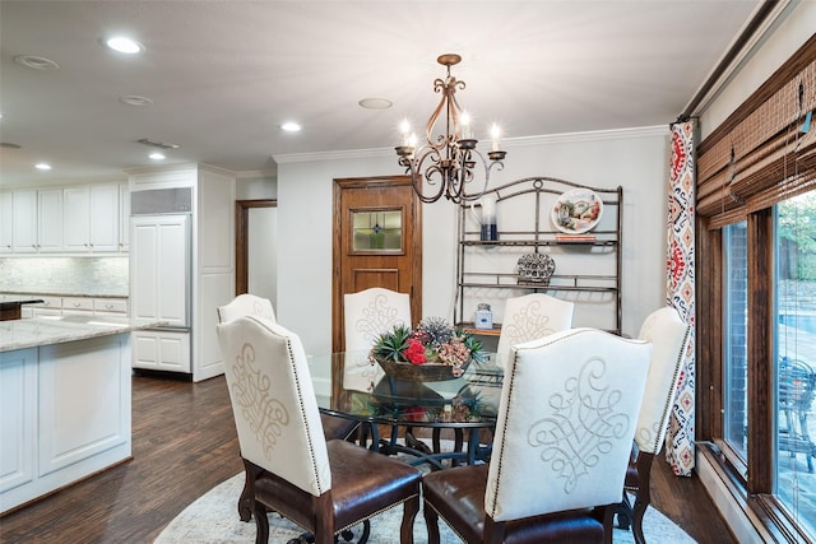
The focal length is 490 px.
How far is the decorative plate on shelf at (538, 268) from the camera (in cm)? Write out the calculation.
Opposite edges: (516, 268), (555, 268)
Physical size ≈ 32.0 cm
Size in the image = 555 − 516 = 39 px
Distance = focal length × physical size / size in the image = 490 × 32.0 / 39 = 402.1 cm
